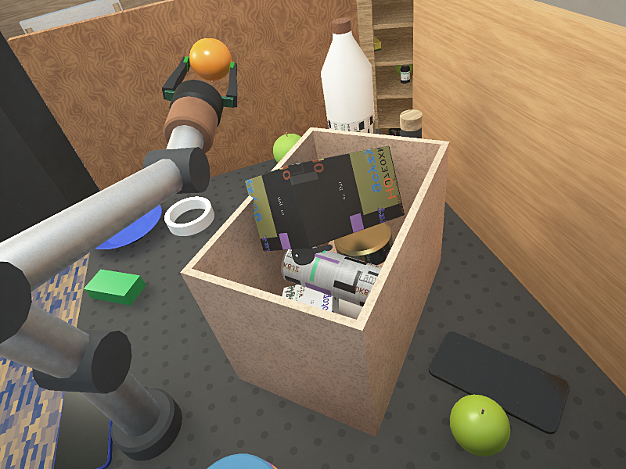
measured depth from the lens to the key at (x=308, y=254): 50.4 centimetres
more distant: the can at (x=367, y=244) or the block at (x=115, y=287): the block
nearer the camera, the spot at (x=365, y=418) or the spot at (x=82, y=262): the spot at (x=365, y=418)
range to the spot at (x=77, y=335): 38.8 centimetres
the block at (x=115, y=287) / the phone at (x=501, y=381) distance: 60.9 centimetres
